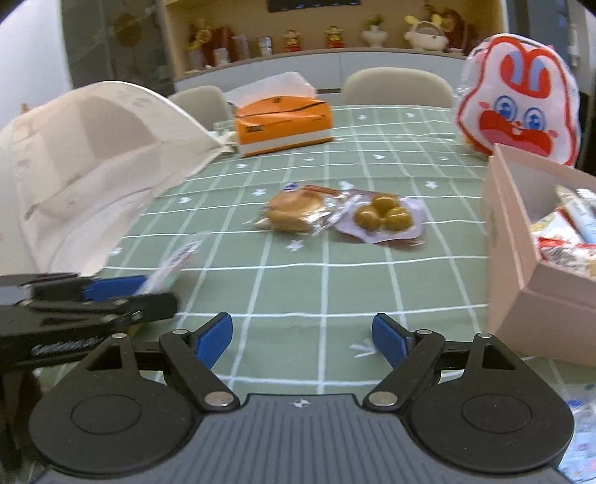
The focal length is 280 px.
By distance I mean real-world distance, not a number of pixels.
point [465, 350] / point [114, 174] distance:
53.0 cm
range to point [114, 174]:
39.9 cm
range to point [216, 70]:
109.0 cm
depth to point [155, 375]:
13.6 cm
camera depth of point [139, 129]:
39.3 cm
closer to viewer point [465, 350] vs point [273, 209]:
point [465, 350]
